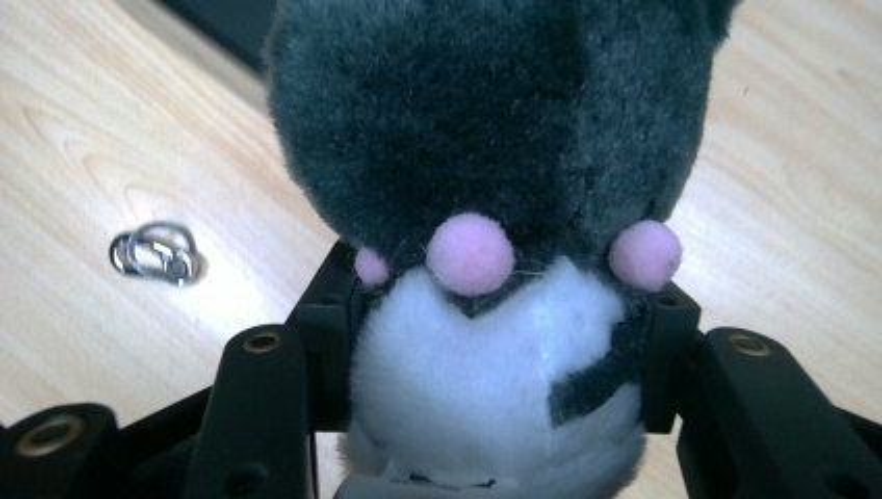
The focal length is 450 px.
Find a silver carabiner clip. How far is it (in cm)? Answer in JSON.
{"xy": [154, 254], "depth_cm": 24.6}
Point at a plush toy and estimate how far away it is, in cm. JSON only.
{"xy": [491, 119], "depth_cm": 5.9}
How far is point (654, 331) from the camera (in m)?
0.077
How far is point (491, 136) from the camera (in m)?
0.060
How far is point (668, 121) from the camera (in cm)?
6.4
